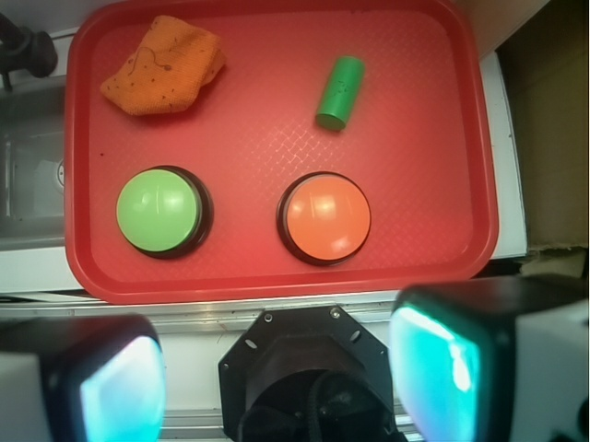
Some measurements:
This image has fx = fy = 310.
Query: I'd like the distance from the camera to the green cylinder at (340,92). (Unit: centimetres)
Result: Maybe 27.6 centimetres.
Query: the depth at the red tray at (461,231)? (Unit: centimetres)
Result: Close to 29.4 centimetres.
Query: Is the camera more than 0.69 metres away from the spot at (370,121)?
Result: No
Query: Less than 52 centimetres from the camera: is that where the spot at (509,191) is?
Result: Yes
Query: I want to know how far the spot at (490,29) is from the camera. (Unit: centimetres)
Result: Looks like 26.6 centimetres.
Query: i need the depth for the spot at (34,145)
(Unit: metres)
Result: It's roughly 0.306 metres from the lens.
